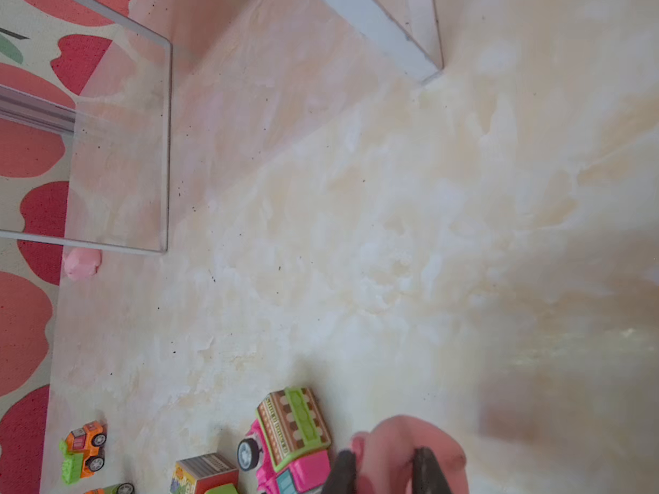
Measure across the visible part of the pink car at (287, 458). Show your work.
Actual size ≈ 3.4 cm
Endpoints: (257, 470), (330, 443)
Size in pixels = √((330 - 257)² + (470 - 443)²) = 78 px
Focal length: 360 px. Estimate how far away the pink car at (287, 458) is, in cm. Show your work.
Distance = focal length · actual size / size in pixels = 360 · 3.4 / 78 = 15.7 cm
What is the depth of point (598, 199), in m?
0.113
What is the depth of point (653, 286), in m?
0.102
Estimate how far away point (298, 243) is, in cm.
20.5
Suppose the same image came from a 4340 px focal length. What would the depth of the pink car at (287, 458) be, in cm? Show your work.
Distance = focal length · actual size / size in pixels = 4340 · 3.4 / 78 = 189.2 cm
